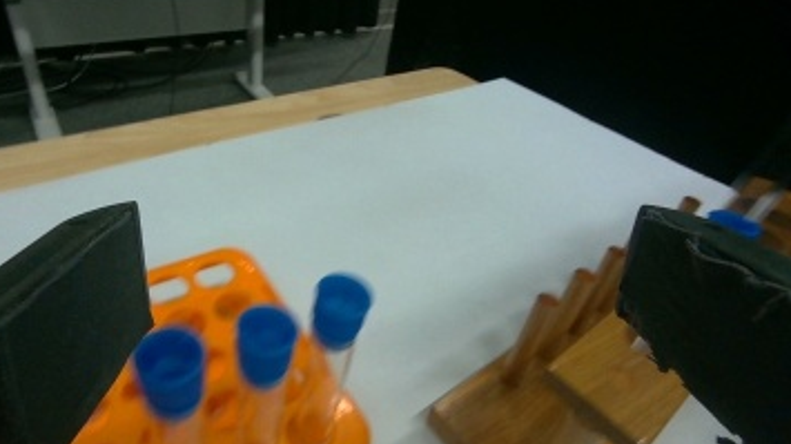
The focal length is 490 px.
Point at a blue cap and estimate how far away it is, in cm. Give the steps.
Position in the image: (266, 322)
Edge pixels: (267, 306), (267, 387)
Size in the image = 387 - 306 = 81 px
True size ≈ 2.1 cm
Distance from the camera = focal length × true size / size in the image = 490 × 2.1 / 81 = 12.7 cm
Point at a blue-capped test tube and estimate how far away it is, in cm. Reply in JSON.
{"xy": [344, 297], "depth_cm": 13.6}
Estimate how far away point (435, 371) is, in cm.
26.0
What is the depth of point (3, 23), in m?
1.772
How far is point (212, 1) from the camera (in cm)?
167.4
